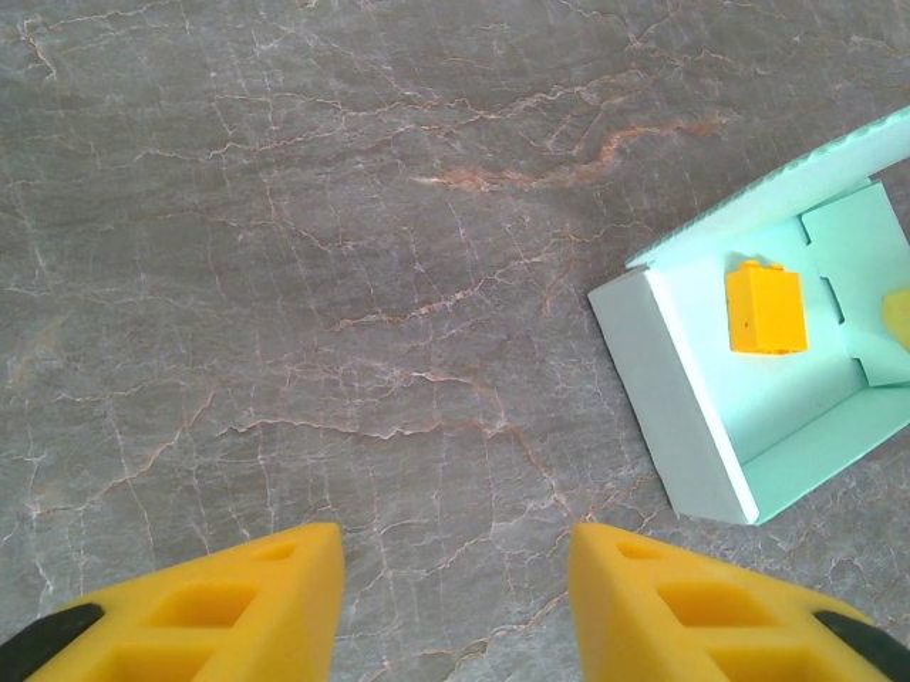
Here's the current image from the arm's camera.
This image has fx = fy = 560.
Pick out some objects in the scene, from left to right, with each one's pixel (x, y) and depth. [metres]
1. mint green cardboard box: [731, 438]; 0.258 m
2. yellow object: [765, 306]; 0.259 m

